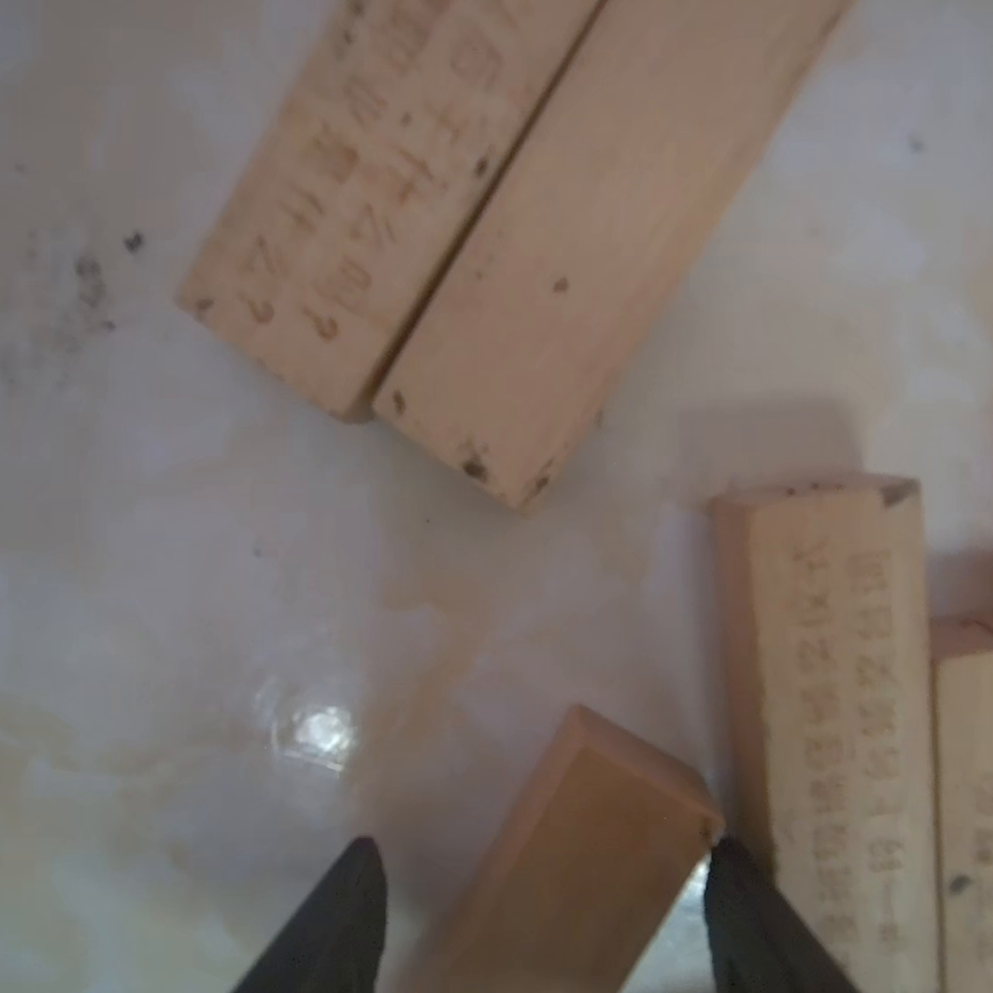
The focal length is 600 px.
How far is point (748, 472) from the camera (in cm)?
9.3
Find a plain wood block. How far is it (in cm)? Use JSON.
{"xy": [679, 83], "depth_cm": 7.3}
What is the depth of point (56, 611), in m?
0.093
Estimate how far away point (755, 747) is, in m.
0.088
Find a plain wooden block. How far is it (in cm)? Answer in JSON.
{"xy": [821, 553], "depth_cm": 8.1}
